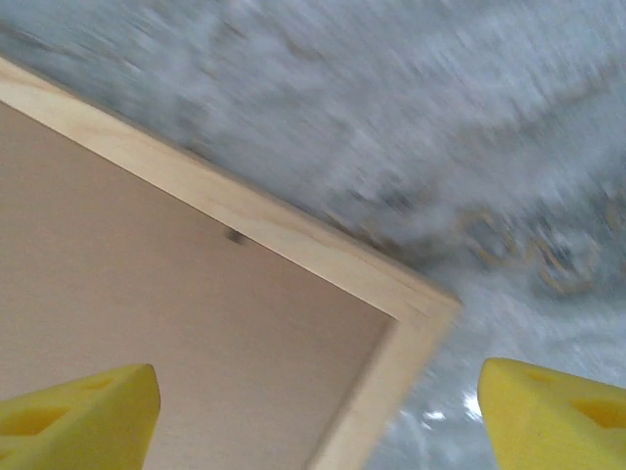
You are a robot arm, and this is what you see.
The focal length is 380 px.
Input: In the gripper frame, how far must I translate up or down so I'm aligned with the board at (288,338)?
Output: Down by 1.1 in
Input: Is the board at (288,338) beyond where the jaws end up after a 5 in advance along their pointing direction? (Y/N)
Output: N
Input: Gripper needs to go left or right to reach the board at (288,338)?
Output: Left
